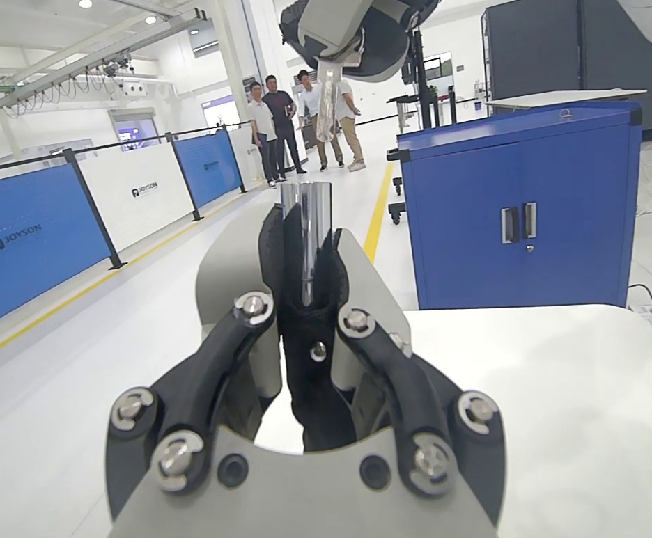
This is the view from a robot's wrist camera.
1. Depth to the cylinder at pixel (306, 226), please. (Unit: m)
0.117m
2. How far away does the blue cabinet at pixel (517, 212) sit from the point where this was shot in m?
0.992m
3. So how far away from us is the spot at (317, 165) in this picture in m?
6.090m
